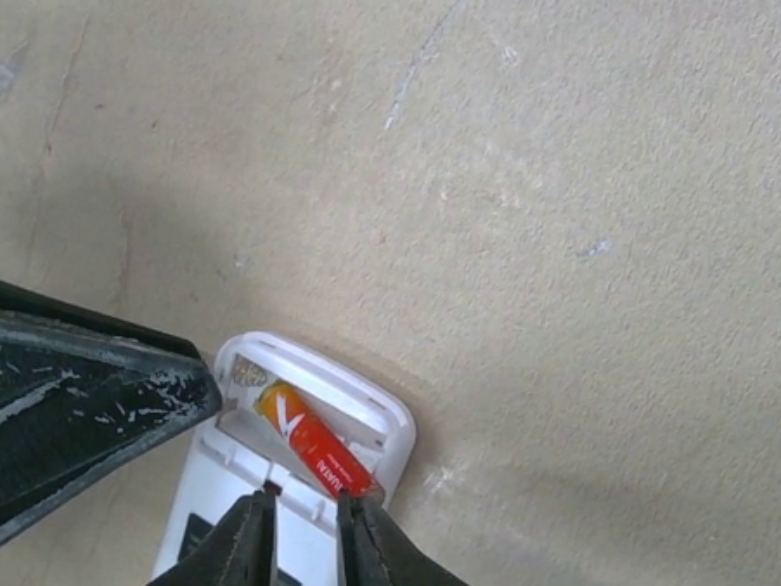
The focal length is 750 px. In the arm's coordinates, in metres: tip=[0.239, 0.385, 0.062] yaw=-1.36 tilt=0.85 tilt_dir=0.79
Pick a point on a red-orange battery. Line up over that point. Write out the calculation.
Red-orange battery: at (336, 465)
Going straight down, the gripper lands at: (374, 471)
Error right in the picture ≈ -0.007 m
Error up in the picture ≈ 0.001 m
Picture right, in the arm's axes = (cos(yaw), sin(yaw)) = (cos(-1.36), sin(-1.36)) = (0.209, -0.978)
Picture up, in the arm's axes = (-sin(yaw), cos(yaw)) = (0.978, 0.209)
Move = error right × picture right + error up × picture up = -0.007 × (0.209, -0.978) + 0.001 × (0.978, 0.209) = (0.000, 0.007) m
Target = tip + move = (0.239, 0.385) + (0.000, 0.007) = (0.239, 0.392) m
Distance to move = √(0.000² + 0.007²) = 0.007 m
Lined up before the move (within 0.02 m)? 0.007 < 0.02, so yes
